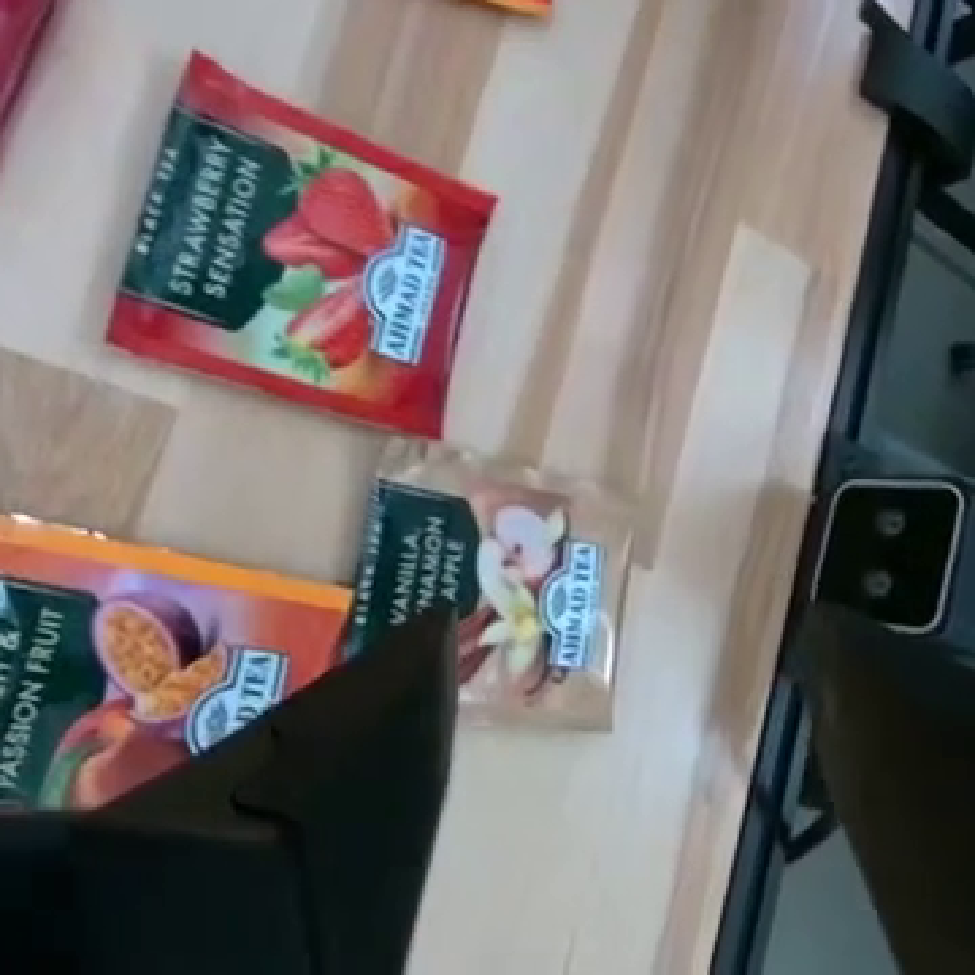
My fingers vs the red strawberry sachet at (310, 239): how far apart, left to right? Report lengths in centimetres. 6.6 centimetres left
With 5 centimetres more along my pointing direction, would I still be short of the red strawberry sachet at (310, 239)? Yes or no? yes
